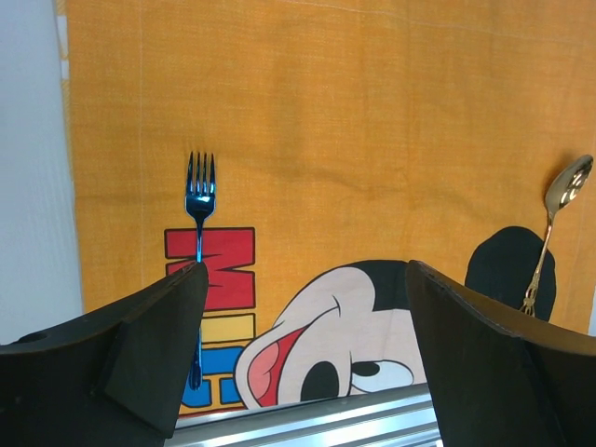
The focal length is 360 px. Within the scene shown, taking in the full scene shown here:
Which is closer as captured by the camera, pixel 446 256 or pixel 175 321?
pixel 175 321

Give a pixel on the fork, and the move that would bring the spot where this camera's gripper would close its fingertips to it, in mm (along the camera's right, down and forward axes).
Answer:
(198, 200), offset (-87, -38, 150)

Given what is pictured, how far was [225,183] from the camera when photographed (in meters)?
0.303

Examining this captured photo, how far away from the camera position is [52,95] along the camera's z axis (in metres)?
0.260

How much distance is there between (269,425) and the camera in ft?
1.190

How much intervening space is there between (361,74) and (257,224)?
0.159 metres

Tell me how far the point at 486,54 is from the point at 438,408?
13.63 inches

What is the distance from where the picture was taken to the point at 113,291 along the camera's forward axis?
296 millimetres

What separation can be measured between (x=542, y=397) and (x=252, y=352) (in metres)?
0.305

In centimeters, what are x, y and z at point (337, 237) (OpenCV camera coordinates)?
(3.2, 1.2, 33.9)

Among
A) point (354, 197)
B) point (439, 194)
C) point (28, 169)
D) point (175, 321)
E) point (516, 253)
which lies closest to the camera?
point (175, 321)

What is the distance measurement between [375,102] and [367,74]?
0.025 metres

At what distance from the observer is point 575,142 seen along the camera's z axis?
394 millimetres

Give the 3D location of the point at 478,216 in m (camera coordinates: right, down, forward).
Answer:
(0.183, -0.008, 0.377)

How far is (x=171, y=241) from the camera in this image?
0.301 metres

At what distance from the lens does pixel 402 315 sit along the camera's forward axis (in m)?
0.376

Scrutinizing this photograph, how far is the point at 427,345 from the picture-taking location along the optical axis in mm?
122
